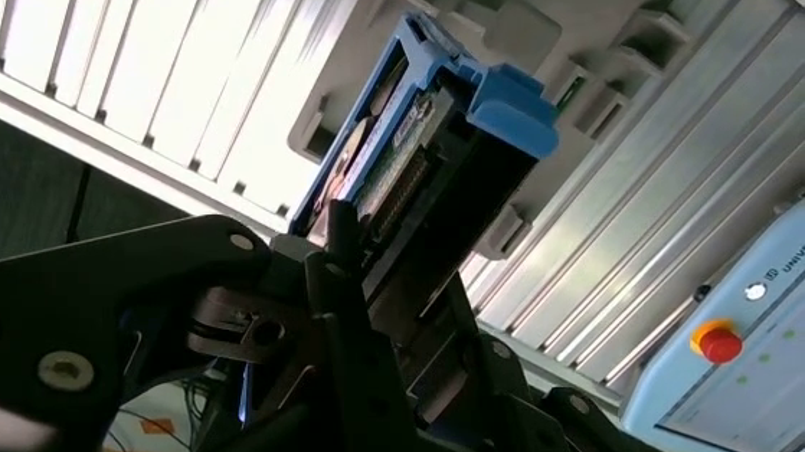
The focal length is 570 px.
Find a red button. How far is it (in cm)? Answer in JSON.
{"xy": [733, 351], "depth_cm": 46.7}
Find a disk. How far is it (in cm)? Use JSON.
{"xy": [445, 150], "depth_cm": 12.6}
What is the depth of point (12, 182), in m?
1.320
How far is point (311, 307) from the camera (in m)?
0.105
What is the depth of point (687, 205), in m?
0.462
